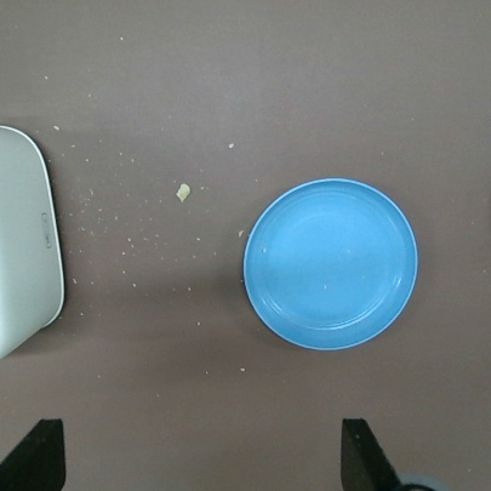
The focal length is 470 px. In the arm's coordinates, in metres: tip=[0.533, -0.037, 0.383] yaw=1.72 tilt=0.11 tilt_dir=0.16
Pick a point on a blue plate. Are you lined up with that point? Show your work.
Blue plate: at (331, 258)
Spot straight below the gripper: (225, 240)
Offset right in the picture ≈ 0.125 m
Offset up in the picture ≈ -0.025 m
Picture right, in the arm's axes = (cos(yaw), sin(yaw)) = (cos(1.72), sin(1.72)) = (-0.149, 0.989)
Picture up, in the arm's axes = (-sin(yaw), cos(yaw)) = (-0.989, -0.149)
Move = offset right * picture right + offset up * picture up = 0.125 * (-0.149, 0.989) + (-0.025) * (-0.989, -0.149) = (0.006, 0.127) m
Target = tip + move = (0.533, -0.037) + (0.006, 0.127) = (0.539, 0.090) m
Length of the move = sqrt(0.006^2 + 0.127^2) = 0.127 m
Lined up (within 0.02 m)? 0.127 >= 0.02, so no
